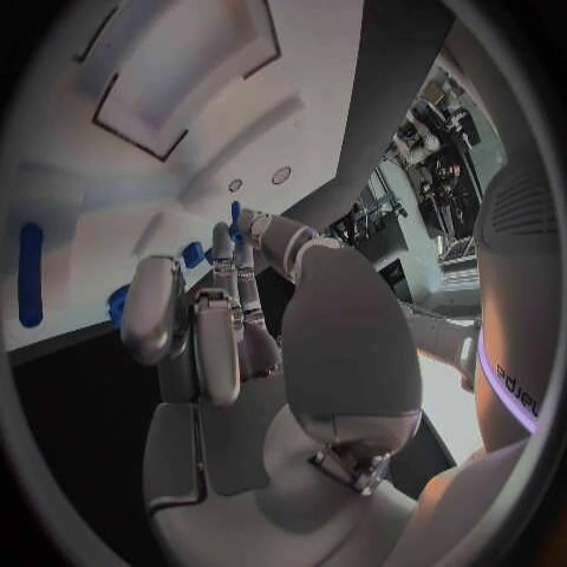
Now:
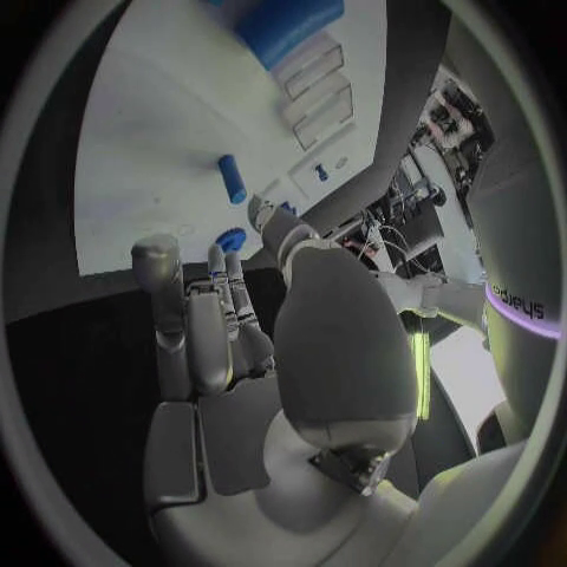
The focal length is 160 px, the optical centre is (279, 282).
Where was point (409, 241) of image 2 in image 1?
[371, 257]
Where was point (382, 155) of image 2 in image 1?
[348, 169]
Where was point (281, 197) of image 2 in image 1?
[184, 238]
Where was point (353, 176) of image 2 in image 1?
[308, 195]
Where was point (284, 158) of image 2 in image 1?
[155, 181]
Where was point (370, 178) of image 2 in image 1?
[332, 196]
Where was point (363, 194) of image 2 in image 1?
[323, 214]
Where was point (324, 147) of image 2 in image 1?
[238, 147]
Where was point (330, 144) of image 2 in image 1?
[250, 142]
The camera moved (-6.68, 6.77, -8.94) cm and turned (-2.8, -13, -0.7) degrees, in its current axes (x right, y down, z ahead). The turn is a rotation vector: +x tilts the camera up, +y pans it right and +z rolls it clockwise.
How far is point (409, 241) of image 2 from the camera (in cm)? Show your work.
Match in image 1: (371, 257)
Lens distortion: too large to triangulate
Depth by eye ≈ 114.2 cm
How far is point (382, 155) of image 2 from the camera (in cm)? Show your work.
Match in image 1: (348, 169)
Lens distortion: too large to triangulate
Depth by eye ≈ 27.2 cm
